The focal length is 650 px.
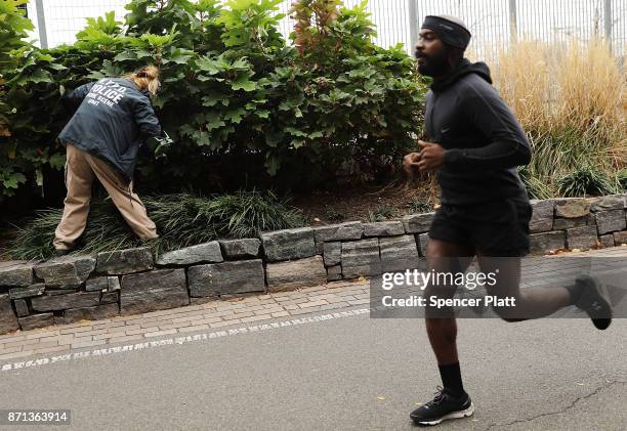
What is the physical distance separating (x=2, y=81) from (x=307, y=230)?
3230 millimetres

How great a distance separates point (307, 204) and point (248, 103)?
154 cm

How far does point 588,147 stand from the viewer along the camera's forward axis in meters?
8.55

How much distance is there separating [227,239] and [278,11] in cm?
294

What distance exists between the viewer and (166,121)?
22.2ft

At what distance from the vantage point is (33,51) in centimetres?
649

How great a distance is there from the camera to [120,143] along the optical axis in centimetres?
598

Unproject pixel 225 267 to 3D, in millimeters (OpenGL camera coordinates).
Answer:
(-816, -487, -6039)

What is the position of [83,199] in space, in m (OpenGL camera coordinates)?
(-2.17, 0.15, -6.12)

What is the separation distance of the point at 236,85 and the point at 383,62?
176 cm

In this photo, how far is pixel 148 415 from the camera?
3.58 m

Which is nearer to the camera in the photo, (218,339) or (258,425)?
(258,425)

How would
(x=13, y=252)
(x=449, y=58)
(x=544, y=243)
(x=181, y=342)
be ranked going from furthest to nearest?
(x=544, y=243) → (x=13, y=252) → (x=181, y=342) → (x=449, y=58)

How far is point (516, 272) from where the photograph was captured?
3184mm

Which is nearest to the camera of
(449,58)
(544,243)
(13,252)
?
(449,58)

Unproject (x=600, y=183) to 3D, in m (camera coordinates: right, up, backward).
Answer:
(3.46, 0.38, -7.80)

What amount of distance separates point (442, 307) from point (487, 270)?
286 millimetres

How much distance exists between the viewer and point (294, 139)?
6738mm

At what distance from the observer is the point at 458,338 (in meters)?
4.60

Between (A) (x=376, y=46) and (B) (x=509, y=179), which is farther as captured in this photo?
(A) (x=376, y=46)

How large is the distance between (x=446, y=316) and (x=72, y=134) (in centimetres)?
408

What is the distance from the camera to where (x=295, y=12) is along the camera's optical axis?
7109mm

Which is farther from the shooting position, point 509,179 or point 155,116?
point 155,116
